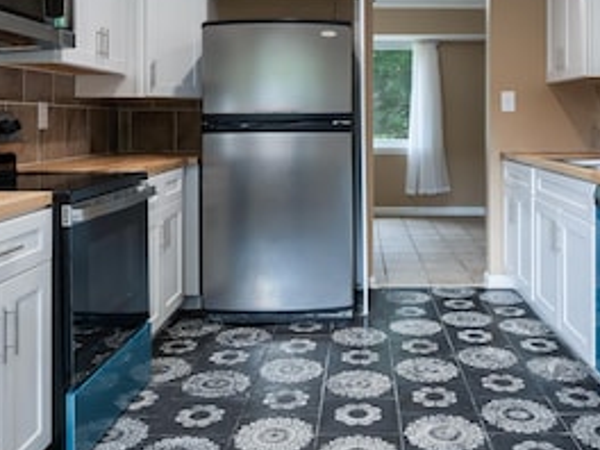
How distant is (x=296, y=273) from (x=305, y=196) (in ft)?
1.36

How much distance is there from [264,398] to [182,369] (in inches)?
19.4

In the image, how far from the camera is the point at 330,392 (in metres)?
2.69

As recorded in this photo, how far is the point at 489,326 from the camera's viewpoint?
3.40 metres

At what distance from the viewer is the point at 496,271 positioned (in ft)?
13.5

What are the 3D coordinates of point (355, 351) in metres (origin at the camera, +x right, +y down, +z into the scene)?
(0.27, 0.57, 3.13)

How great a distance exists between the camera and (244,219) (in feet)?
11.5

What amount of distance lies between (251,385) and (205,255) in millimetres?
962

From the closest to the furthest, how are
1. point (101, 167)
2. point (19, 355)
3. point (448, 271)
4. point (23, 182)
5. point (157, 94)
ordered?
point (19, 355)
point (23, 182)
point (101, 167)
point (157, 94)
point (448, 271)

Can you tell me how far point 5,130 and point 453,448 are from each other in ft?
6.87

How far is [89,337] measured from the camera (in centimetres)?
230

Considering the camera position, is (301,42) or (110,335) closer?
(110,335)

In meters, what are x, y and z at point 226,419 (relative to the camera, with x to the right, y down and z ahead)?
(-0.25, 0.67, 2.50)

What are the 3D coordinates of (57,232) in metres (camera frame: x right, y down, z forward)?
(-0.73, 0.01, 2.11)

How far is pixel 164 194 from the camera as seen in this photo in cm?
325

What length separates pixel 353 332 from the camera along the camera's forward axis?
11.1ft

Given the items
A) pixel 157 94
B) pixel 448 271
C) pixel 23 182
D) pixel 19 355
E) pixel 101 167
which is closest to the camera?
pixel 19 355

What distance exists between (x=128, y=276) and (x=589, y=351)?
6.09 ft

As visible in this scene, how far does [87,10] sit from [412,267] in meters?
2.87

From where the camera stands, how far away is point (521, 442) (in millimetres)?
2233

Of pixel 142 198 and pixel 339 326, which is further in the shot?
pixel 339 326

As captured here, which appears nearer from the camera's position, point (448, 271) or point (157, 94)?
point (157, 94)

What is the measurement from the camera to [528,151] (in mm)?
4021
